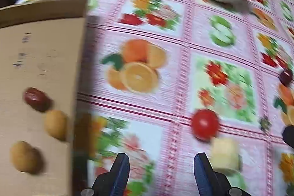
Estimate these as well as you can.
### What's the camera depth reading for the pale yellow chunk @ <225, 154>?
~15.6 centimeters

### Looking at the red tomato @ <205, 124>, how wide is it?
~3.0 centimeters

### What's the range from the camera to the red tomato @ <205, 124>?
~17.2 centimeters

